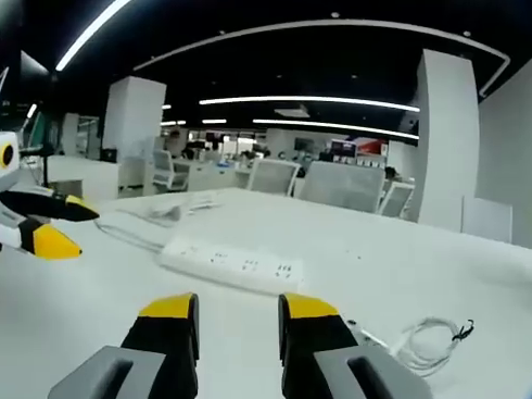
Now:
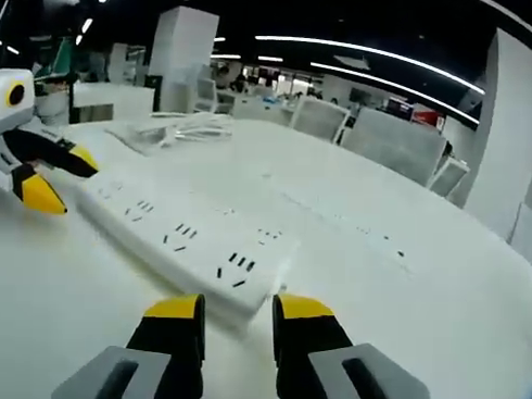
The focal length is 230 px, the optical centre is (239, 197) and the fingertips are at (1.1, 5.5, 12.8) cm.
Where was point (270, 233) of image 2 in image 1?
[283, 265]
